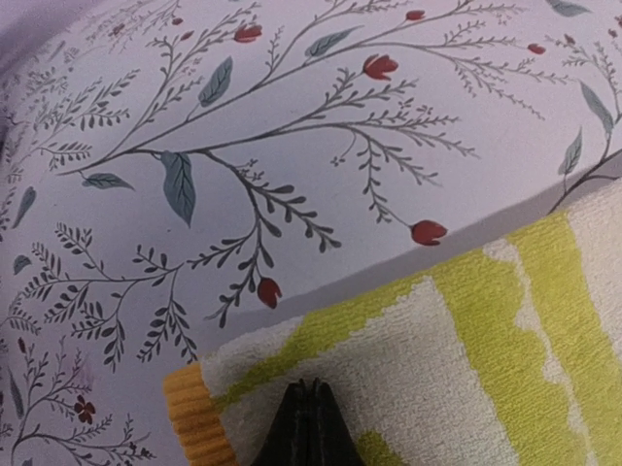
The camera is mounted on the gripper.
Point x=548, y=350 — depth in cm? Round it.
Its depth is about 8 cm.

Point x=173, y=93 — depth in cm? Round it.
Its depth is about 15 cm.

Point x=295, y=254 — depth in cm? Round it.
Its depth is about 11 cm.

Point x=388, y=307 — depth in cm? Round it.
Its depth is about 9 cm.

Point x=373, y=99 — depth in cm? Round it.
Its depth is about 12 cm.

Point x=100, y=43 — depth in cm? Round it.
Its depth is about 19 cm.

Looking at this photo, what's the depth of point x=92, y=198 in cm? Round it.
About 14 cm.

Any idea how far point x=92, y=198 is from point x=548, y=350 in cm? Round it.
Looks like 20 cm.

